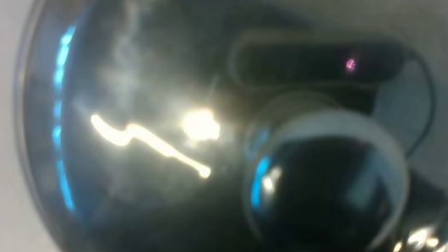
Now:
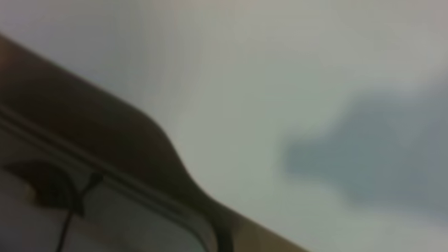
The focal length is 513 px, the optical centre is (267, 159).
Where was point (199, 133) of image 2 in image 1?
out of view
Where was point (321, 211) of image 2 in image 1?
out of view
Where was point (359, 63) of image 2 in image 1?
out of view
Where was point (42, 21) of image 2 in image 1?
out of view
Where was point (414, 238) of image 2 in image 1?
out of view
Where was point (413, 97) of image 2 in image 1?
out of view
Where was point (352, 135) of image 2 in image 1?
out of view
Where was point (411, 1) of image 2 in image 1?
out of view
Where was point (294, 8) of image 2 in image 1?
out of view
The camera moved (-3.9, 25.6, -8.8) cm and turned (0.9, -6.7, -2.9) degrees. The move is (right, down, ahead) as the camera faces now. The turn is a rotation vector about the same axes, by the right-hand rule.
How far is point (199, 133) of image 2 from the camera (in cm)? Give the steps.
In image 1: out of view, so can't triangulate
Estimated depth ~ 30.4 cm
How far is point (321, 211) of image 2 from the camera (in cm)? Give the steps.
In image 1: out of view, so can't triangulate
Estimated depth ~ 30.6 cm
